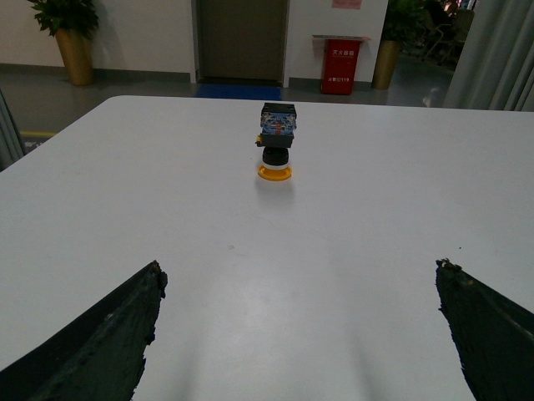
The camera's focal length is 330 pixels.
| gap fingertips the yellow button located at <275, 149> | 278 mm |
